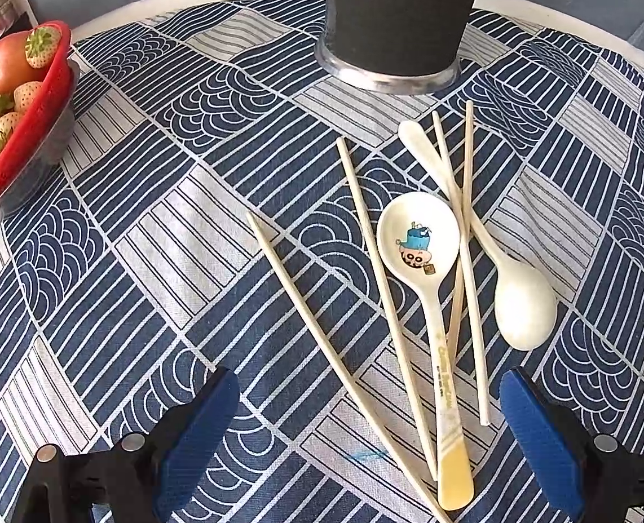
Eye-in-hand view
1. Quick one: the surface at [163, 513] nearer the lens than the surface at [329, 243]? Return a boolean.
true
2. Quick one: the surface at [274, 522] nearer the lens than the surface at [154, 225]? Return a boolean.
true
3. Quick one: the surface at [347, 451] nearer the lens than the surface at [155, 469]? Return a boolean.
false
